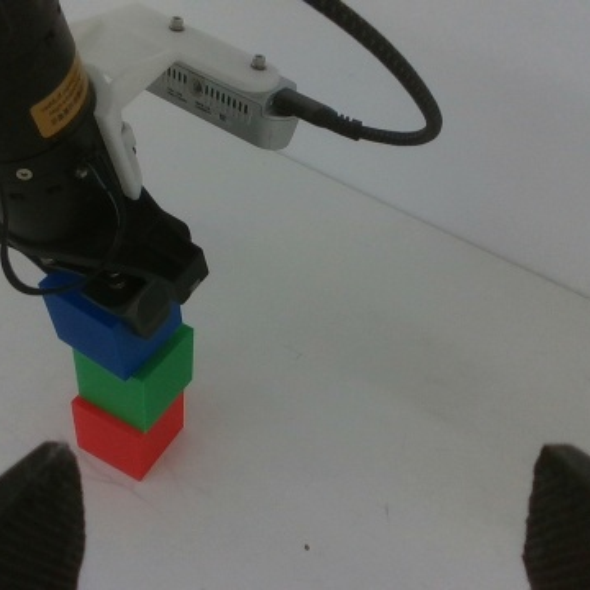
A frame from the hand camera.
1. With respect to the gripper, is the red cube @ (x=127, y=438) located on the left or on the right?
left
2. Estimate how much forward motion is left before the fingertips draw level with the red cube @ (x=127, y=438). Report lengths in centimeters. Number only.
30.2
